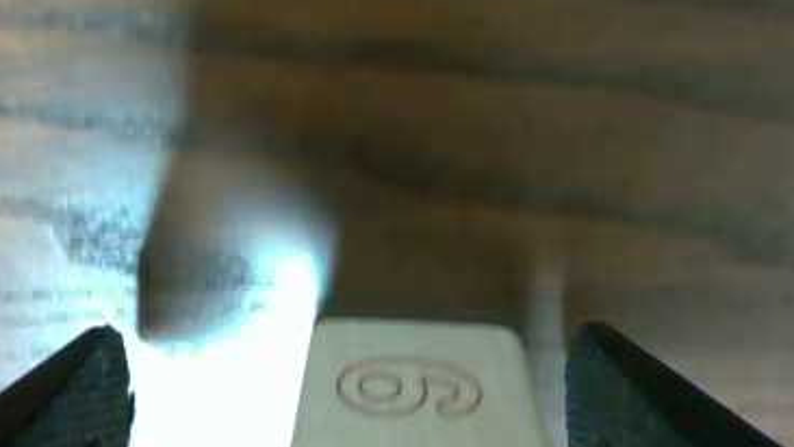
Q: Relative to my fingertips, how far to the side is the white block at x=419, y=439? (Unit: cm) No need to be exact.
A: right: 1 cm
